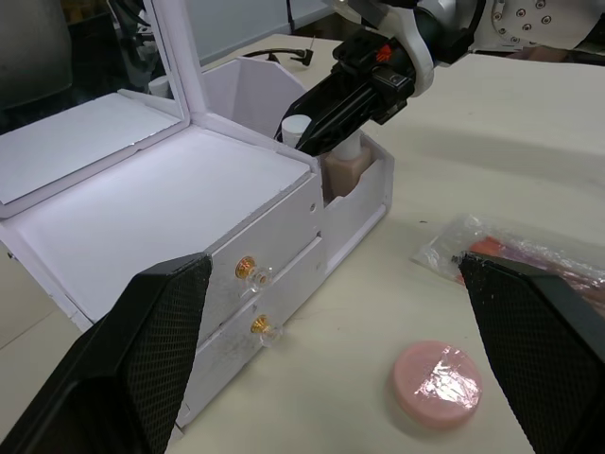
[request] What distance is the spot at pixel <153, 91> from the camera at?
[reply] Roughly 30.3 cm
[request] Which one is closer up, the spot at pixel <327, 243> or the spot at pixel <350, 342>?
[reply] The spot at pixel <350, 342>
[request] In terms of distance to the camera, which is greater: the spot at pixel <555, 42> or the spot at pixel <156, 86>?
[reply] The spot at pixel <156, 86>
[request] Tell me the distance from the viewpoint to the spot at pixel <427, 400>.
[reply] Roughly 23.1 cm
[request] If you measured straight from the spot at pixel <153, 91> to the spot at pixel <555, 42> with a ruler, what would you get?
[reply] Roughly 30.3 cm
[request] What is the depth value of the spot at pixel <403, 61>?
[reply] Roughly 26.3 cm
